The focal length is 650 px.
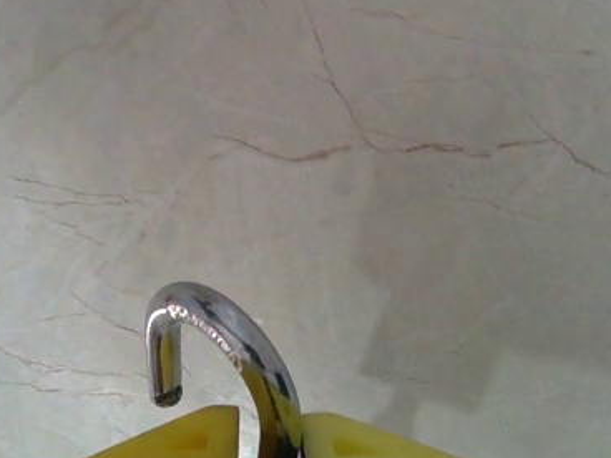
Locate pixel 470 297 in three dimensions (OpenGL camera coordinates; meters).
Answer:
(0.033, -0.014, -0.135)

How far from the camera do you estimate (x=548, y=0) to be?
126 millimetres

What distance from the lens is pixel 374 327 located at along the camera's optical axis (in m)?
0.14

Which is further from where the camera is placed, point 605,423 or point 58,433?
point 58,433

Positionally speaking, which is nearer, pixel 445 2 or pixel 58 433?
pixel 445 2

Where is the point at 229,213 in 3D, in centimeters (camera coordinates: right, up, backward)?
(-1.7, 0.4, -14.3)

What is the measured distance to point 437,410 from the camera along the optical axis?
0.454ft

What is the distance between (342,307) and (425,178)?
0.106 feet

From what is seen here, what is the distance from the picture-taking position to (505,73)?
12.9cm

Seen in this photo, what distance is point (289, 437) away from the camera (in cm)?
8.5

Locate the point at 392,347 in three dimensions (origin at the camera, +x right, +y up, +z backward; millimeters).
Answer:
(18, -25, -139)

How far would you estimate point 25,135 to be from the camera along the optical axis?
15.2cm

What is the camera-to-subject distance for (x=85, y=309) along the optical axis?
154 millimetres

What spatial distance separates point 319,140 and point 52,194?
0.07m

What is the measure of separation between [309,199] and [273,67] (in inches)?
1.16

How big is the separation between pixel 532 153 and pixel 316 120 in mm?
43

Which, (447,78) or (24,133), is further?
(24,133)

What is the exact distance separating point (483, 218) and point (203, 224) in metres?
0.06

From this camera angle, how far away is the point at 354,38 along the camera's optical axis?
13.4 centimetres

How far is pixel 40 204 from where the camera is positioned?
0.15 metres

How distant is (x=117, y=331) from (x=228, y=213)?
4.0 centimetres
